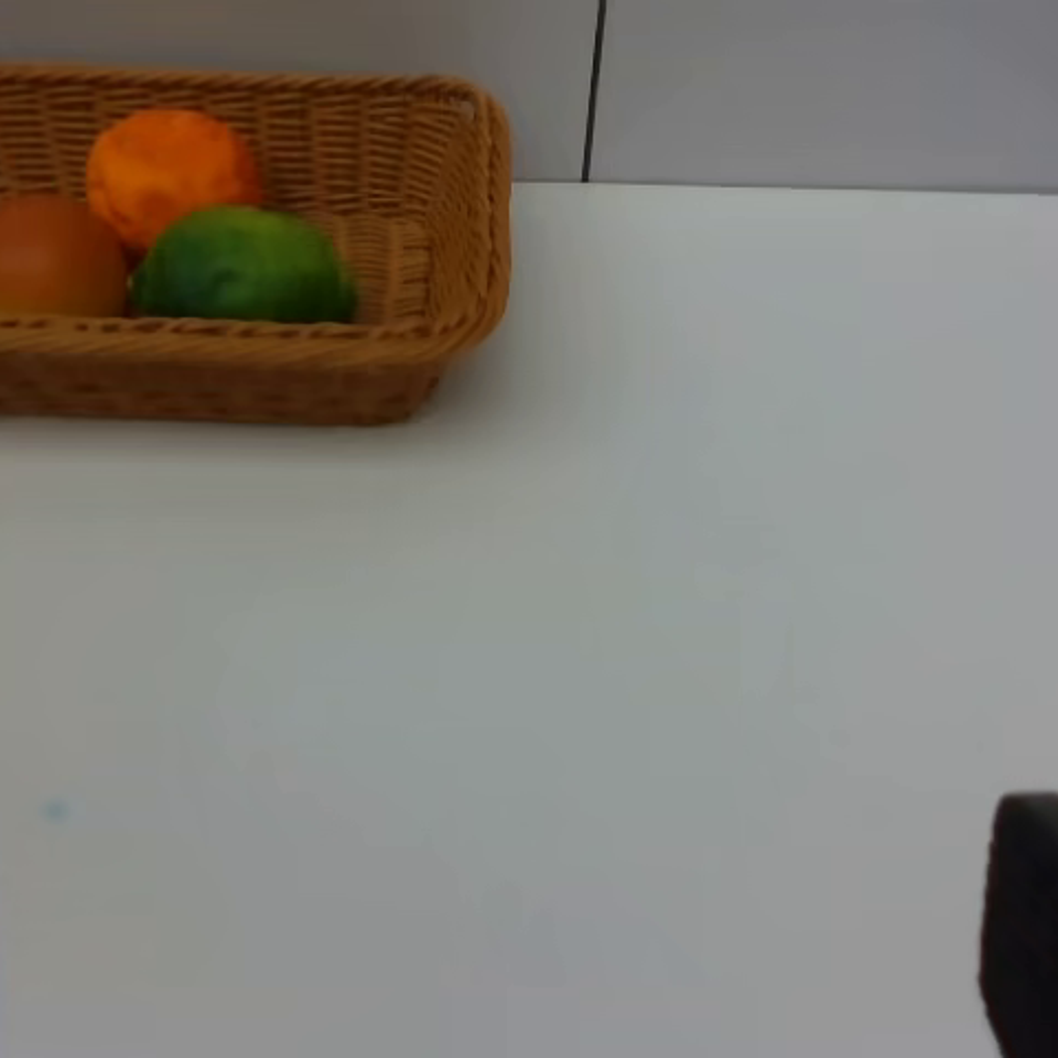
length of the fruit near <234, 263> - 0.080 metres.
far object the tan basket near <397, 164> vs the fruit near <234, 263> - The tan basket.
